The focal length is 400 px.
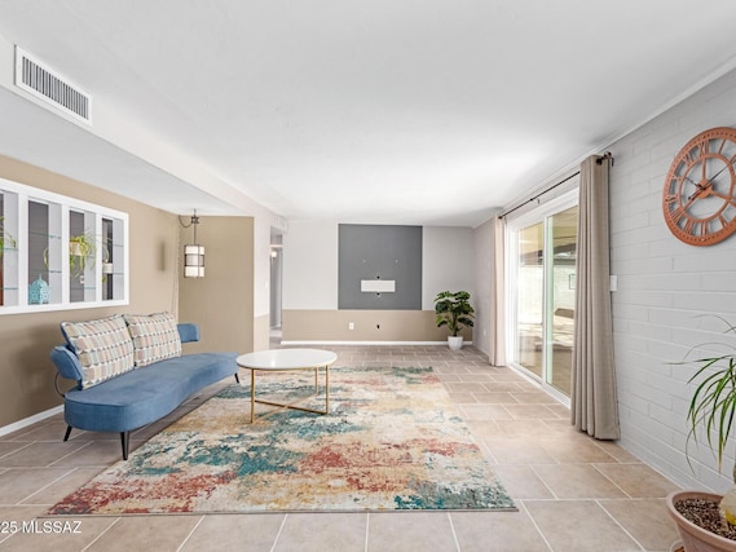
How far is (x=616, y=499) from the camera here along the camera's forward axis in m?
2.32

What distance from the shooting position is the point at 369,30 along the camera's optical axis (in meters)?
1.90

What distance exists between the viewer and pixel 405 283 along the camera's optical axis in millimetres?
8131

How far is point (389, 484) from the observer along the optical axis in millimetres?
2526

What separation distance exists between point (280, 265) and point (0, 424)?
7280 mm

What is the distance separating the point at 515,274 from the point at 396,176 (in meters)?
2.68

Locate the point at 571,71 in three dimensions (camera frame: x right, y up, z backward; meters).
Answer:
(1.14, 1.15, -2.21)

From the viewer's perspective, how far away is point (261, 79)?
93.8 inches

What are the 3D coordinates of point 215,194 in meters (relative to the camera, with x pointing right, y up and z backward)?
(-1.70, 0.91, -4.57)

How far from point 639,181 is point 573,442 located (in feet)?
6.81

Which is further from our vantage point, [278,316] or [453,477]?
[278,316]

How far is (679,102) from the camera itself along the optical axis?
247 centimetres

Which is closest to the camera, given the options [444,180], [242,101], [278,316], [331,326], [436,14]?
[436,14]

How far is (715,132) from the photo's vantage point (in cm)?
218

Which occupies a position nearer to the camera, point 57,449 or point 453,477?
point 453,477

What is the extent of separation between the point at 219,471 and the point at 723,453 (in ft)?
10.0

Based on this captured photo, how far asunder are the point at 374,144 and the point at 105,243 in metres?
3.26

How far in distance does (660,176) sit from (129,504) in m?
3.91

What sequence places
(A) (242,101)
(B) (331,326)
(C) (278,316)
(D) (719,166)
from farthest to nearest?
1. (C) (278,316)
2. (B) (331,326)
3. (A) (242,101)
4. (D) (719,166)

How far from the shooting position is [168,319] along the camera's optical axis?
465 cm

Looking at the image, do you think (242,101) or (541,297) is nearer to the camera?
(242,101)

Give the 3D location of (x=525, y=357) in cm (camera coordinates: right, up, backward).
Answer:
(225, -116, -562)

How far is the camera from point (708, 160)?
2251mm
